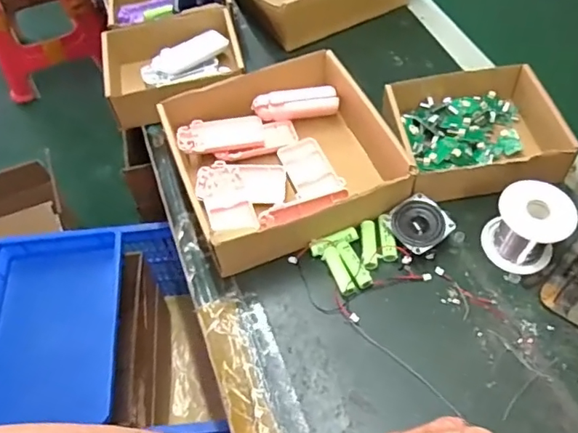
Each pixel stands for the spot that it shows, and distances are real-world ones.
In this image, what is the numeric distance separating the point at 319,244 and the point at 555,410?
0.799ft

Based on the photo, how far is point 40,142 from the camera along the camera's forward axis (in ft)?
5.54

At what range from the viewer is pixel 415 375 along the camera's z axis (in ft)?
1.48

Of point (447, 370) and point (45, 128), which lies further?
point (45, 128)

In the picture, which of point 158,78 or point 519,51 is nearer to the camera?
point 158,78

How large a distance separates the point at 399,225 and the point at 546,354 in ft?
0.56

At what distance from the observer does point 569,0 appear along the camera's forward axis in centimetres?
87.5

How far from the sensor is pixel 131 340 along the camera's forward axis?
936 millimetres

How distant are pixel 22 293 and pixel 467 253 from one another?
79.8 cm

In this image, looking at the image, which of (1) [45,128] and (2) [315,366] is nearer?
(2) [315,366]

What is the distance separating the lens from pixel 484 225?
0.52 m

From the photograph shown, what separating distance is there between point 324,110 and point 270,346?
0.896 ft

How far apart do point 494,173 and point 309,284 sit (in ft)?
0.69

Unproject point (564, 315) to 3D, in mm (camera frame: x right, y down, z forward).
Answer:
(245, 88, 465)

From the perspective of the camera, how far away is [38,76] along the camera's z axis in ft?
5.12

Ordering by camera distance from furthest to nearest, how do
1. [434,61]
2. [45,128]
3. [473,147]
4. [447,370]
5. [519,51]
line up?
1. [45,128]
2. [519,51]
3. [434,61]
4. [473,147]
5. [447,370]

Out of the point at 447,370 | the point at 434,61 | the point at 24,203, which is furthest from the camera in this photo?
the point at 24,203

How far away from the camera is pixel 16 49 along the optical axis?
1.51 meters

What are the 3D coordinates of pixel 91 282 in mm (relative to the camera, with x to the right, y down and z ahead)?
(-366, 122, 969)

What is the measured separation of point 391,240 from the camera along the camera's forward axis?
512 millimetres

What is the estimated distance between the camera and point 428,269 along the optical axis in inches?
19.74

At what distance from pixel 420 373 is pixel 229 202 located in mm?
248

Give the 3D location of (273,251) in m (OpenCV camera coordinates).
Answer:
(-0.015, 0.034, 0.502)
